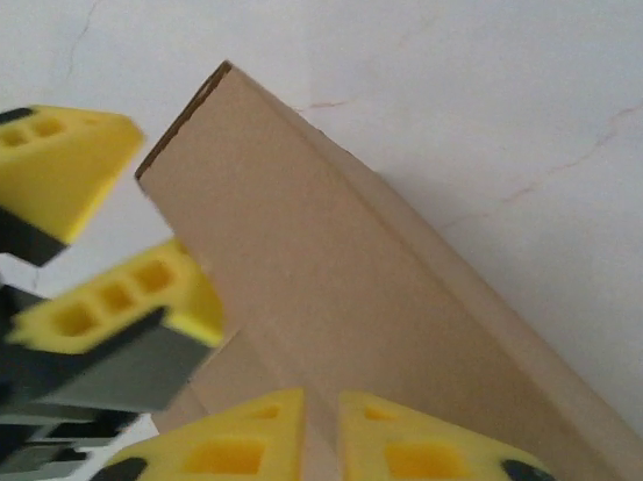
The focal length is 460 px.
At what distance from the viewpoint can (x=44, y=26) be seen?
0.442 meters

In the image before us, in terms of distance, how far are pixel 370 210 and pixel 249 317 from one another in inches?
1.75

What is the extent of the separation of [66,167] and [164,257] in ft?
0.217

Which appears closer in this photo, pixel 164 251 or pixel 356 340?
pixel 356 340

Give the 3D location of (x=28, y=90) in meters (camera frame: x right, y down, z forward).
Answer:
(-0.293, -0.151, 0.451)

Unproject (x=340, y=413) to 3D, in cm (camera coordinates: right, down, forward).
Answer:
(0.3, 3.1, 8.2)

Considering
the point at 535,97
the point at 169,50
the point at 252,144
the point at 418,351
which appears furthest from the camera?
the point at 169,50

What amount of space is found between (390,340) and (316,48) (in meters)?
0.246

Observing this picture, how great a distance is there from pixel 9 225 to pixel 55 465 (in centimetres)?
8.8

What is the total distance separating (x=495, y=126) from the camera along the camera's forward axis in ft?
0.831

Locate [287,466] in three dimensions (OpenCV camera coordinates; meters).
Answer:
(-0.005, 0.031, 0.062)

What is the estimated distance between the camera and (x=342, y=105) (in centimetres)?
29.5

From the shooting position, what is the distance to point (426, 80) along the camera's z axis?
0.271m

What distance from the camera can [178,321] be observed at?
0.128 meters

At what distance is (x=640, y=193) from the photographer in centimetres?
22.2

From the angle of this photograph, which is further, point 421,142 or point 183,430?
point 421,142

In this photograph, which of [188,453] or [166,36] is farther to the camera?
[166,36]

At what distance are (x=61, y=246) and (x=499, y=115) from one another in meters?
0.229

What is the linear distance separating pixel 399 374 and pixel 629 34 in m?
0.221

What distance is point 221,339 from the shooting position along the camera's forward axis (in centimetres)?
15.0

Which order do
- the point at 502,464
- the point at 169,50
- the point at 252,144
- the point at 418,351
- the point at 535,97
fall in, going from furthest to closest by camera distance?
1. the point at 169,50
2. the point at 535,97
3. the point at 252,144
4. the point at 418,351
5. the point at 502,464

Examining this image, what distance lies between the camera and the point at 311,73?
306 mm

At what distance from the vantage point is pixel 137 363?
0.417 ft
